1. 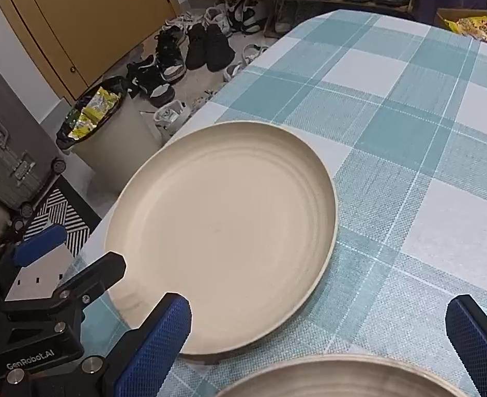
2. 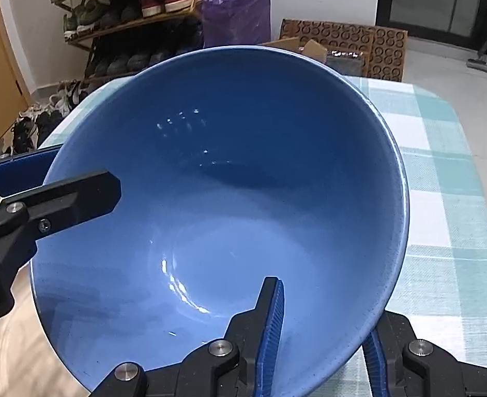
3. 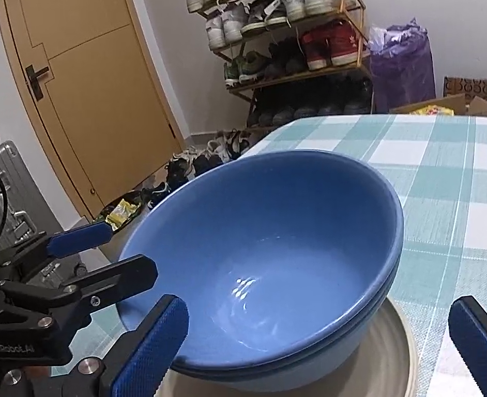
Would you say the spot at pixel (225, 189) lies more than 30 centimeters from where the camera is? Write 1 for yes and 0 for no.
0
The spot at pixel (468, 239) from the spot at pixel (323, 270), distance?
15.5 centimeters
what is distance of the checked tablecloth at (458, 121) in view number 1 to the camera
24.2 centimeters
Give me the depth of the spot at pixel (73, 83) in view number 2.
149.9 centimeters
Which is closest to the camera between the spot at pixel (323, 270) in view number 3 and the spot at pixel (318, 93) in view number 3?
the spot at pixel (323, 270) in view number 3
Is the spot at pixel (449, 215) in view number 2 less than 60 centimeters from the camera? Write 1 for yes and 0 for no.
1
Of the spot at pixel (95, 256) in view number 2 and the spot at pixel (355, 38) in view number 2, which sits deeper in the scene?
the spot at pixel (355, 38) in view number 2
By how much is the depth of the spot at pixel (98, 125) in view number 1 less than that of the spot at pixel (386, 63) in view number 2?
32.0 centimeters
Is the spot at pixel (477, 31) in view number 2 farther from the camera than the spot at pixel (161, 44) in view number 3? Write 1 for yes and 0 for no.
0
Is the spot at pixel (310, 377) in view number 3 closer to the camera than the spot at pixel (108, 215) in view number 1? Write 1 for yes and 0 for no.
1
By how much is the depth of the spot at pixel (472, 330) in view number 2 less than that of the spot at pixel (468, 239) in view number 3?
4.5 centimeters
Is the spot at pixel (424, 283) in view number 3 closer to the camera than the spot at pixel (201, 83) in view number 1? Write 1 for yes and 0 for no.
1
